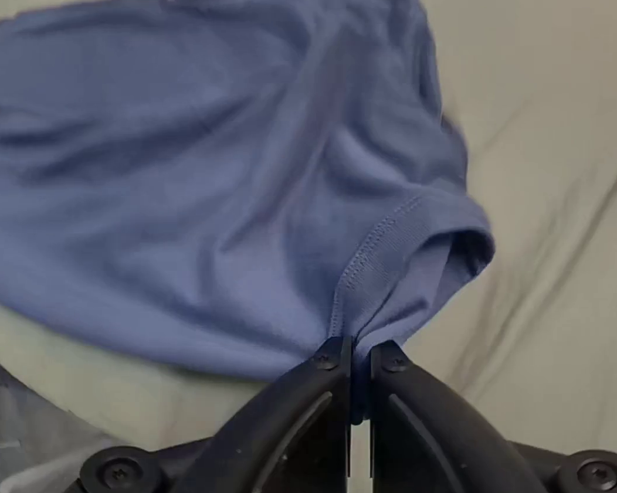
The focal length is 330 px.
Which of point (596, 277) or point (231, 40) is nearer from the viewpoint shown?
point (596, 277)

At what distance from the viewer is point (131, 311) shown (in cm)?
16.2

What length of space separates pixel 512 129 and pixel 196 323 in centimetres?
22.5

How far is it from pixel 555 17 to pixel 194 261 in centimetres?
38.4

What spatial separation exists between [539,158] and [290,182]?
16.2cm

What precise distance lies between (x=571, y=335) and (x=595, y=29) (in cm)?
32.6

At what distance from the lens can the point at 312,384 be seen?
8.4cm

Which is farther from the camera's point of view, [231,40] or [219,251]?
[231,40]

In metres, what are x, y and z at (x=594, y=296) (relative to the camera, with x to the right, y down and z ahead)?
(0.170, 0.038, 0.151)

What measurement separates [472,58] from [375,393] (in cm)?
24.0

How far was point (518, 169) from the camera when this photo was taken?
0.176 metres

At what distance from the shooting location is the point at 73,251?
0.167 m

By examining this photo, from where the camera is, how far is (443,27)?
212 millimetres

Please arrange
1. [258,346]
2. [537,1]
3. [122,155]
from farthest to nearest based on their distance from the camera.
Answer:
[537,1]
[122,155]
[258,346]

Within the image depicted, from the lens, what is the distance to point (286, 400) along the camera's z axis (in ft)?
0.253

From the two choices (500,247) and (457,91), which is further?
(457,91)

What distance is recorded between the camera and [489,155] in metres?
0.180

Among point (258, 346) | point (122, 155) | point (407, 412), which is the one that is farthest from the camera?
point (122, 155)

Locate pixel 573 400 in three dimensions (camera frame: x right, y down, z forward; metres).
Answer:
(0.146, 0.098, 0.138)

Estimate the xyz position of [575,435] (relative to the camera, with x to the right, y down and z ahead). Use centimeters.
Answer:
(14.6, 12.0, 13.3)

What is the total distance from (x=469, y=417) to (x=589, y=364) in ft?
0.498

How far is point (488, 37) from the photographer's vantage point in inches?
8.17

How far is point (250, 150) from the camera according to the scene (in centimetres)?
18.0
